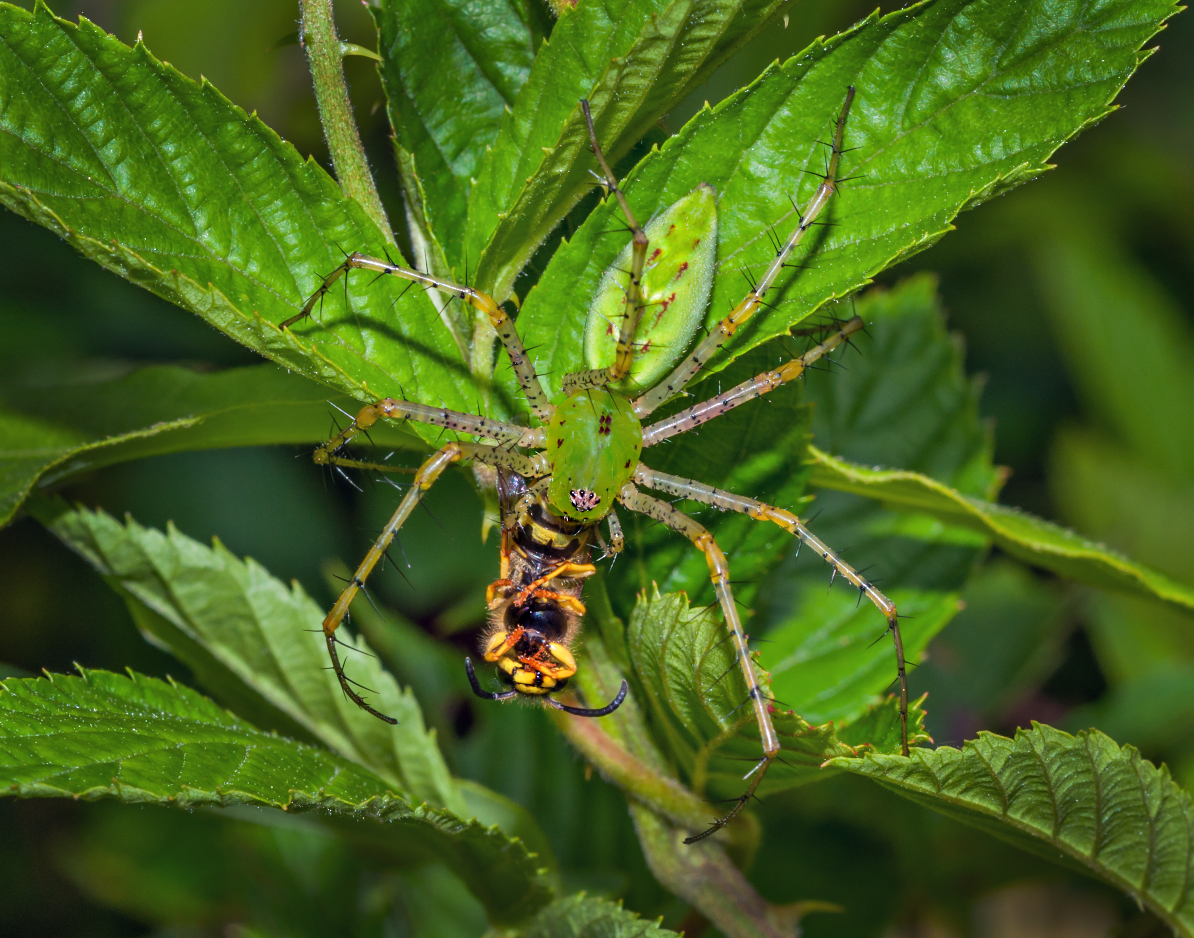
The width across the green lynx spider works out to 0.04 metres.
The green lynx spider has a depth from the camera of 0.10 metres.
